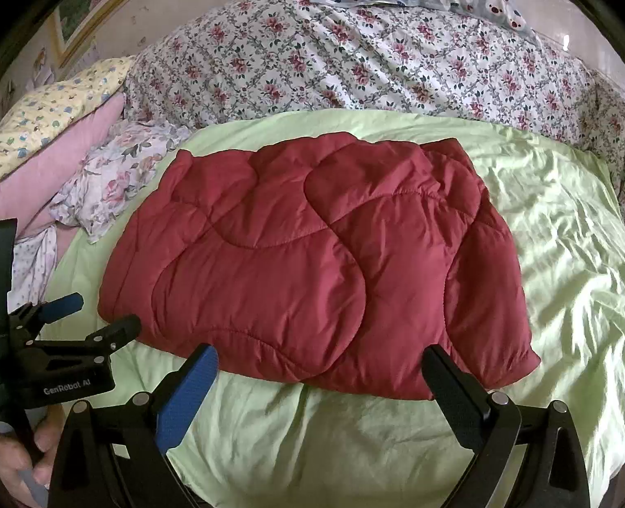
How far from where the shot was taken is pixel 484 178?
13.87 inches

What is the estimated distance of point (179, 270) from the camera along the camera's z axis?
8.58 inches

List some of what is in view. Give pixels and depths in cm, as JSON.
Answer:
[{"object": "rumpled floral quilt", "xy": [374, 62], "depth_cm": 43.8}, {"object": "dark red quilted jacket", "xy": [313, 271], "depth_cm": 19.0}, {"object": "light green sheet", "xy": [354, 443], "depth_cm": 16.8}]

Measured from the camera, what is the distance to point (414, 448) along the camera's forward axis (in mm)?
146

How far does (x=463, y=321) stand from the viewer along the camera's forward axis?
15.6cm

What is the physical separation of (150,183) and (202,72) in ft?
1.074

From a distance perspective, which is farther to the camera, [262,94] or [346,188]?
[262,94]

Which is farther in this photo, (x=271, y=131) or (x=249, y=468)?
(x=271, y=131)

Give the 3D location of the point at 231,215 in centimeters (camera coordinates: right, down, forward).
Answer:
(-8.5, -4.1, 25.2)

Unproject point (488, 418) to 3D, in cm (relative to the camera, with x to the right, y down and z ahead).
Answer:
(5.5, 5.0, 5.1)

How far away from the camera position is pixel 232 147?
0.528 metres

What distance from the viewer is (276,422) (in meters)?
0.205

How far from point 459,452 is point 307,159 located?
13.40 inches

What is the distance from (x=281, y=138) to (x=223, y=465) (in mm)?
580

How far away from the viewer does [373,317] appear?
166 millimetres

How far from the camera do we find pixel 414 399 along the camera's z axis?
155 millimetres

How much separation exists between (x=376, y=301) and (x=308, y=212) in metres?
0.102

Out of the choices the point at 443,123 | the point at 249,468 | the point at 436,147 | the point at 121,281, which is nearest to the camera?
the point at 249,468
